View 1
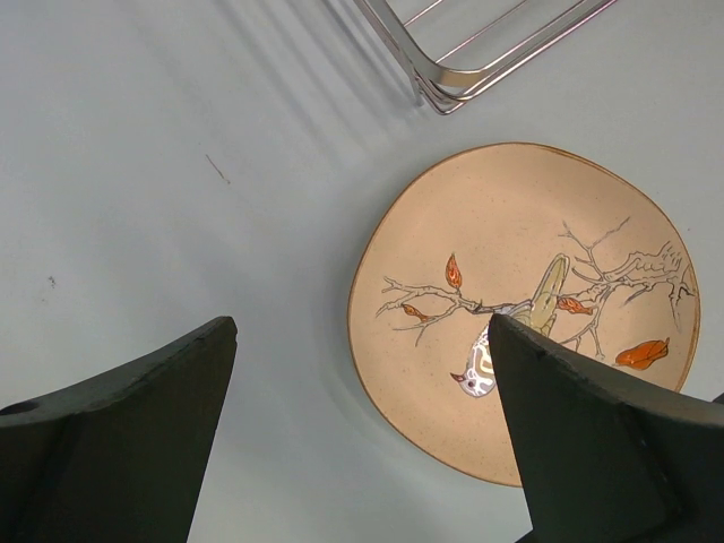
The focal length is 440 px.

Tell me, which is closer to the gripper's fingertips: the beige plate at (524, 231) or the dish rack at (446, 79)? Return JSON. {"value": "dish rack"}
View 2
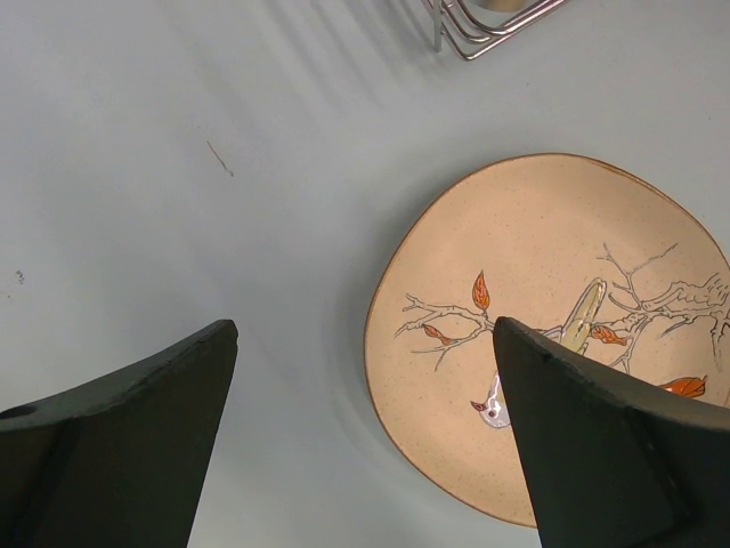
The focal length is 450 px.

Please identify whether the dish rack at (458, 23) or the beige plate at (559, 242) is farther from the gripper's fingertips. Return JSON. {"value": "dish rack"}
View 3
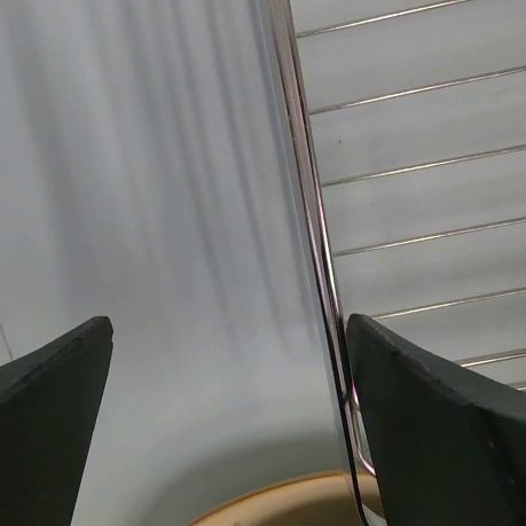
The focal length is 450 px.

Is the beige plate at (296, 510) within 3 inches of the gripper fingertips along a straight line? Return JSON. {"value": false}
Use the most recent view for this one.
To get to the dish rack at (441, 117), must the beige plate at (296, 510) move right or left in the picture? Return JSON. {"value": "right"}
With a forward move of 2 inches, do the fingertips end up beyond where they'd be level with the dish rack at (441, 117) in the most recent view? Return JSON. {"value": false}
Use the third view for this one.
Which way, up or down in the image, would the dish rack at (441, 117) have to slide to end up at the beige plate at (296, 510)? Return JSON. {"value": "down"}
